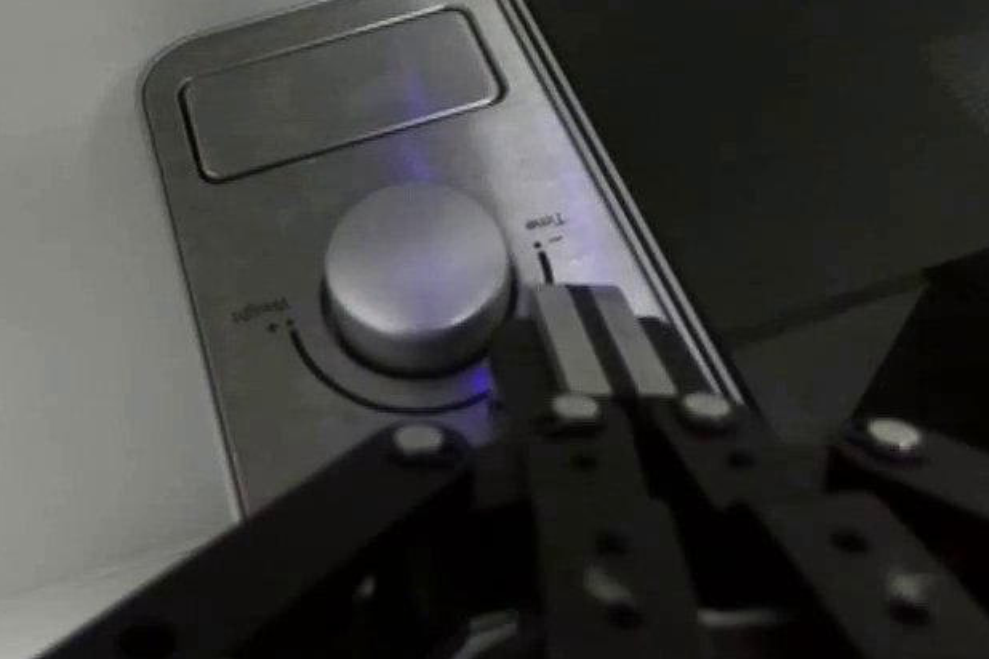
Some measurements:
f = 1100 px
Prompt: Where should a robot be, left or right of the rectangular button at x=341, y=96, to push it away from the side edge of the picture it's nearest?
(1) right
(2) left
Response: 2

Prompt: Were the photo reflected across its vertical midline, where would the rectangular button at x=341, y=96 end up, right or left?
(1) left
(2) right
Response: 2

